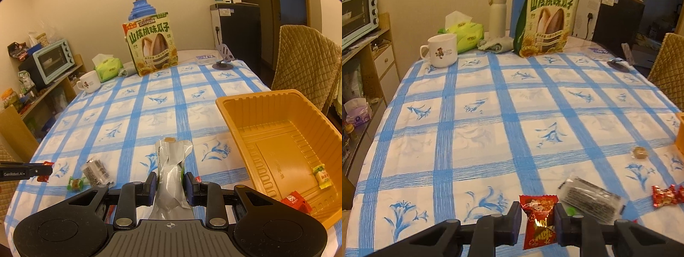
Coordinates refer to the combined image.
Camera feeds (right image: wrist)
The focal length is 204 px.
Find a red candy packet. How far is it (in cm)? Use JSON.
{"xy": [538, 222], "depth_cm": 13.7}
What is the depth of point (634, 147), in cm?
35.1
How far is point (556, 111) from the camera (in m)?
0.39
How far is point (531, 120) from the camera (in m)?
0.36
